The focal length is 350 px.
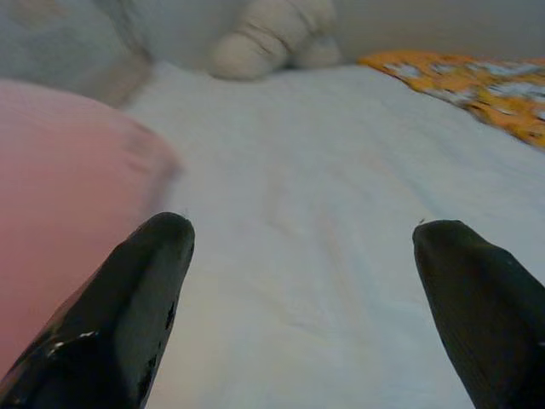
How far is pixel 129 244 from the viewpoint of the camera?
0.080 m

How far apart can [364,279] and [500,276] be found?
27.2cm

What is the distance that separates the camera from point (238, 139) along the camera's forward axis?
0.622 meters

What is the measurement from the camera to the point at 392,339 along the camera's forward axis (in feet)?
0.914

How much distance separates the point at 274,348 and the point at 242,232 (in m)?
0.151

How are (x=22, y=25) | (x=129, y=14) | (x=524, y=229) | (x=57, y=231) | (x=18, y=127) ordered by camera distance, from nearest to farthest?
(x=57, y=231) → (x=18, y=127) → (x=524, y=229) → (x=22, y=25) → (x=129, y=14)

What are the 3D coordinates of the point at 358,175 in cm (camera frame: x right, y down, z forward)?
(12.1, -4.6, 51.1)

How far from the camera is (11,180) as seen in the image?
0.791 feet

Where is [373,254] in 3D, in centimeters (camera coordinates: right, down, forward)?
(10.2, 4.9, 36.3)

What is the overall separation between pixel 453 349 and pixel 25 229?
0.246m

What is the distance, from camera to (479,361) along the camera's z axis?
7.2 centimetres

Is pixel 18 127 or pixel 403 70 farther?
pixel 403 70

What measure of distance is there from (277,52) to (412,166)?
0.670 meters

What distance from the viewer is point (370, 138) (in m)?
0.637

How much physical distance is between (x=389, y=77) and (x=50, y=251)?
1011mm

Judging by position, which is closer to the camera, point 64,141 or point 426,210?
point 64,141

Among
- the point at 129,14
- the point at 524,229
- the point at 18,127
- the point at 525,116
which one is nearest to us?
the point at 18,127

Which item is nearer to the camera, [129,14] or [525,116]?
[525,116]

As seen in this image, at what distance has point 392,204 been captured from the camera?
17.55 inches

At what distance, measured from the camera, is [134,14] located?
1046mm

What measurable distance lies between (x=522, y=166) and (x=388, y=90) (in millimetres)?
441

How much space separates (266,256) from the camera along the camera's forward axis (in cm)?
35.6

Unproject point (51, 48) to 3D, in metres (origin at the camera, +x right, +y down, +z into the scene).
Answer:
(-0.385, -0.273, 0.588)
